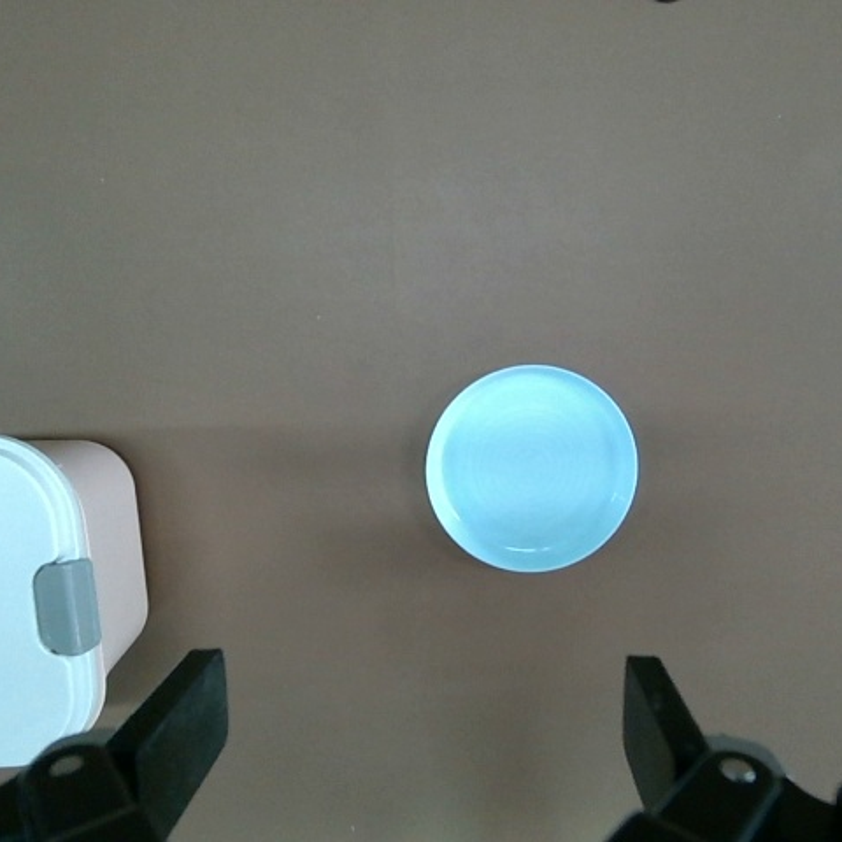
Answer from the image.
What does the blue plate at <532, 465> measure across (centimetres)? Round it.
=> about 18 centimetres
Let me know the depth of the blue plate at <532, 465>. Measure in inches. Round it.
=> about 24 inches
